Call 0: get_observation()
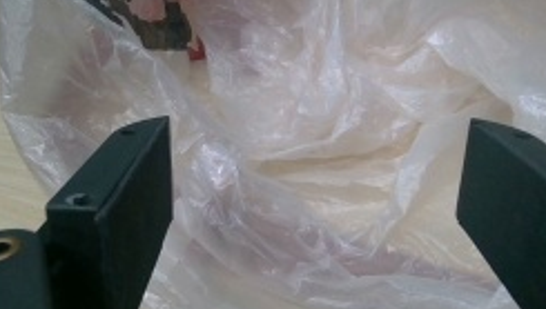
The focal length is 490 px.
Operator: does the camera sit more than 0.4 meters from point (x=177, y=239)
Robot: Nope.
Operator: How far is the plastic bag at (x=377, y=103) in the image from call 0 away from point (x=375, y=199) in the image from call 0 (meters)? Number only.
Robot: 0.051
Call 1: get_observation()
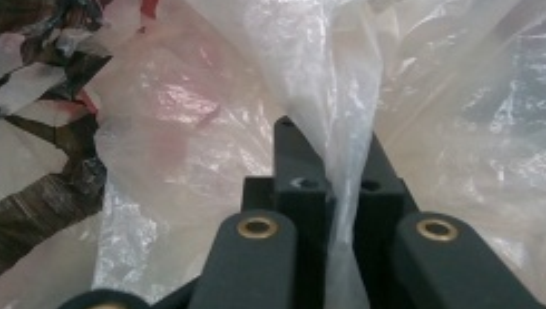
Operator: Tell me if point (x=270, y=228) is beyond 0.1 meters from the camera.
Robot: Nope.
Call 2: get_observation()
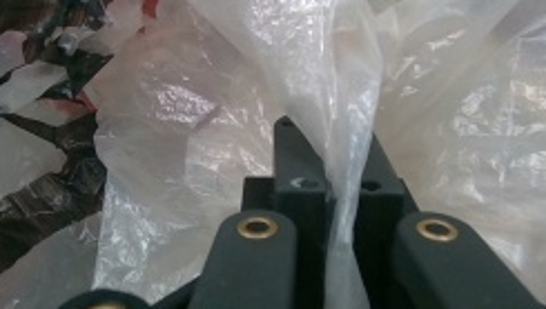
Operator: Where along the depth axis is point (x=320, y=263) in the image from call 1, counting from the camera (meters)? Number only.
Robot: 0.083
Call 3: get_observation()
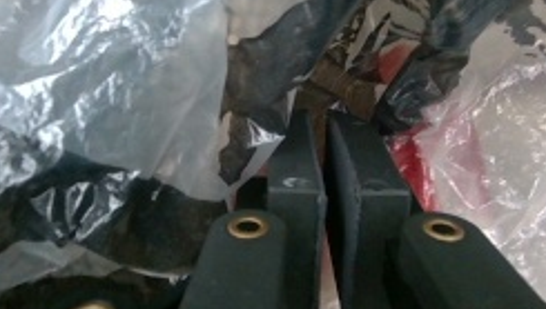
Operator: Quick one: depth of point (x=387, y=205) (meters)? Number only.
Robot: 0.077
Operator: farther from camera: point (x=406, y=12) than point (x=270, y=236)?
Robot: Yep.
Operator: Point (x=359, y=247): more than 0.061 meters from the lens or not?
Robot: Yep.
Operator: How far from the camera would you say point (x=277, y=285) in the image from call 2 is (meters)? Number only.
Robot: 0.062
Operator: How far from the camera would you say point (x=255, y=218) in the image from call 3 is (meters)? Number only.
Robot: 0.074
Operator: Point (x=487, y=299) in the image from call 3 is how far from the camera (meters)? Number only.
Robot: 0.059
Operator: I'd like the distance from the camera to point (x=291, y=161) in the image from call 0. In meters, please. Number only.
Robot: 0.201
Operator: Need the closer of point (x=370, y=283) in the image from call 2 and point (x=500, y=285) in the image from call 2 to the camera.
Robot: point (x=500, y=285) in the image from call 2
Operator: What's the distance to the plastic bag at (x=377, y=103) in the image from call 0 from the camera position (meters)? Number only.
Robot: 0.214
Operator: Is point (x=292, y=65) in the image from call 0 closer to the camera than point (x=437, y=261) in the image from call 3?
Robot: Nope.
